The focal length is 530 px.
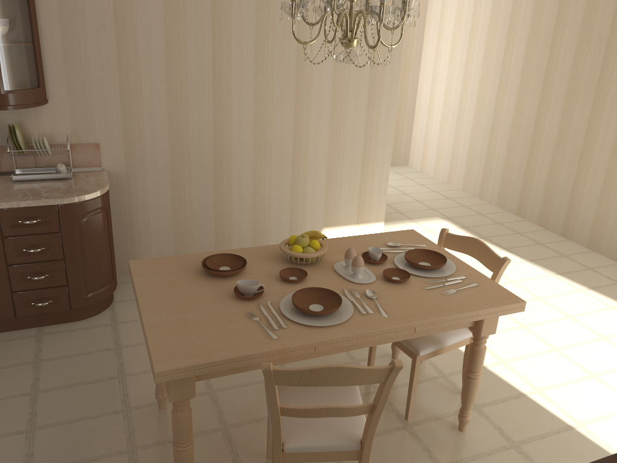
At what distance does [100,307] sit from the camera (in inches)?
138

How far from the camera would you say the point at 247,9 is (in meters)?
3.68

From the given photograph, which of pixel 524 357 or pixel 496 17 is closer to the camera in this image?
pixel 524 357

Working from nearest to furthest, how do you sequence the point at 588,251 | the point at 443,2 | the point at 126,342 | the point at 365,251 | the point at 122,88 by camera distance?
the point at 365,251 < the point at 126,342 < the point at 122,88 < the point at 588,251 < the point at 443,2

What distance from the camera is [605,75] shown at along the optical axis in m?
4.70

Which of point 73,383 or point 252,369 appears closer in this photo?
point 252,369

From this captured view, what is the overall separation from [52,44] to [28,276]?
4.70 ft

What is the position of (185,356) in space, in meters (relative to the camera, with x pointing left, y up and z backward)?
(0.42, -0.42, -1.82)

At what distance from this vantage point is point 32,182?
131 inches

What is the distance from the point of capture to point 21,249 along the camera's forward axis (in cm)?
311

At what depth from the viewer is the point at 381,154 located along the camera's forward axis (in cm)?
451

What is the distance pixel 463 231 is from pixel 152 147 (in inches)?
122

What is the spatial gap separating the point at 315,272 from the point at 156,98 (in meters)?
1.94

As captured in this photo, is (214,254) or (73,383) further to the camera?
(73,383)

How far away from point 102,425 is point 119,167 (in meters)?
1.83

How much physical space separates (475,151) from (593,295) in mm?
2676

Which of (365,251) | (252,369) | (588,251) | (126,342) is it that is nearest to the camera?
(252,369)

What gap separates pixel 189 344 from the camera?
188 cm

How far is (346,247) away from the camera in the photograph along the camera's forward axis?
2.77 meters

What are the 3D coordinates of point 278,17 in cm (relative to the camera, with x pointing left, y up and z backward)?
(22, 151, -378)

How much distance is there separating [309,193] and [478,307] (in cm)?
234

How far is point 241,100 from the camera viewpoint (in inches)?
153

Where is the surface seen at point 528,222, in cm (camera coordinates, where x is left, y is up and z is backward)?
(-233, 9, -565)
